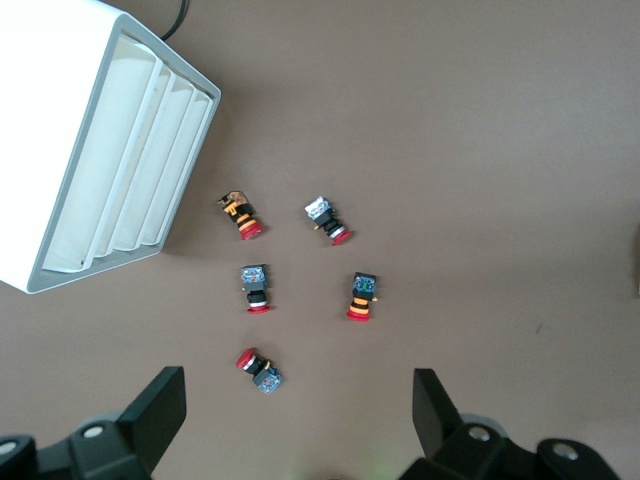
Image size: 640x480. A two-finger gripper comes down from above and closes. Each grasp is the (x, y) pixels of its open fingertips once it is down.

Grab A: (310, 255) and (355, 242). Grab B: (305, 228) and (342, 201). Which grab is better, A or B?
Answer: B

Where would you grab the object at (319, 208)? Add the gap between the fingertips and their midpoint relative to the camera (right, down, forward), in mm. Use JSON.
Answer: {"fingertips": [[314, 230], [341, 211]], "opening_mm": 54, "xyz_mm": [8, -38, 630]}

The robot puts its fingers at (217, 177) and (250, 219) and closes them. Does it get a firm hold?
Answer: No

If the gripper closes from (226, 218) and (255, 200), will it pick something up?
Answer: Yes

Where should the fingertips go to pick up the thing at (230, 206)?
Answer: [[230, 222], [256, 204]]

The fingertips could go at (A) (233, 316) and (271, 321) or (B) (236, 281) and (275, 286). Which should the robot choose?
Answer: B

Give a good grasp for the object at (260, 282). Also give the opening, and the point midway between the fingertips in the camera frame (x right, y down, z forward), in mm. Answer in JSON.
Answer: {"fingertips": [[242, 290], [273, 286]], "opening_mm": 54, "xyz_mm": [-109, 74, 652]}

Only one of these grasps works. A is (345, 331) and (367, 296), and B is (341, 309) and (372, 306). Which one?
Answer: B

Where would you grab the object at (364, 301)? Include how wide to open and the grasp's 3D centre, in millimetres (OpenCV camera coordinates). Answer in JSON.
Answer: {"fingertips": [[346, 291], [377, 298]], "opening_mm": 53, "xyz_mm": [64, 84, 643]}

